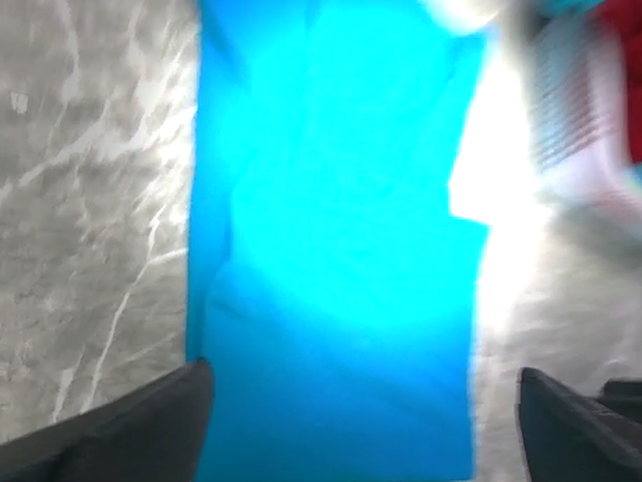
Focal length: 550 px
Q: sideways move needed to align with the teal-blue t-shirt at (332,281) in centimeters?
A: 3.0 cm left
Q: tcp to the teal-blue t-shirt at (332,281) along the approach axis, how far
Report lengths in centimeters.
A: Approx. 16.3 cm
